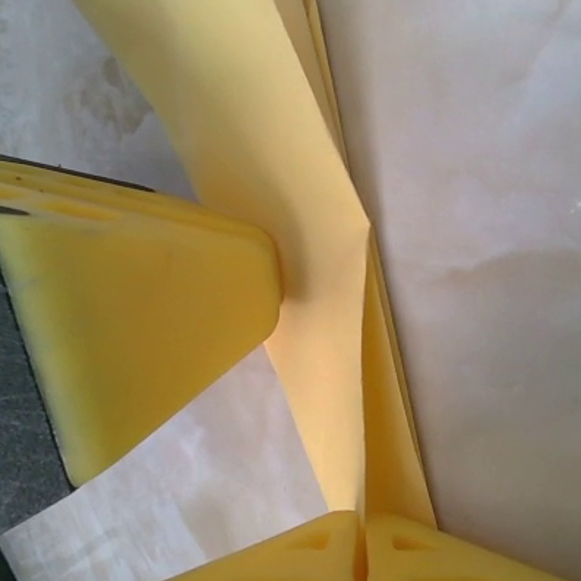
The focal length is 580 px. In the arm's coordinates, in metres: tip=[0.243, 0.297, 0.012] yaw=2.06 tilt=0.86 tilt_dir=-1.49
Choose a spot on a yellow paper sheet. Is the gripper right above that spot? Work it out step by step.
Yellow paper sheet: at (201, 34)
Where the gripper would land: (382, 531)
Offset right in the image ~ -0.039 m
Offset up in the image ~ 0.085 m
Image right, in the arm's axes = (cos(yaw), sin(yaw)) = (cos(2.06), sin(2.06)) = (-0.470, 0.883)
Image up, in the arm's axes = (-sin(yaw), cos(yaw)) = (-0.883, -0.470)
Move = offset right * image right + offset up * image up = -0.039 * (-0.470, 0.883) + 0.085 * (-0.883, -0.470) = (-0.057, -0.074) m
New position = tip + move = (0.243, 0.297) + (-0.057, -0.074) = (0.186, 0.223) m
Distance to move = sqrt((-0.057)**2 + (-0.074)**2) = 0.093 m
Lined up (within 0.02 m)? 0.093 >= 0.02, so no
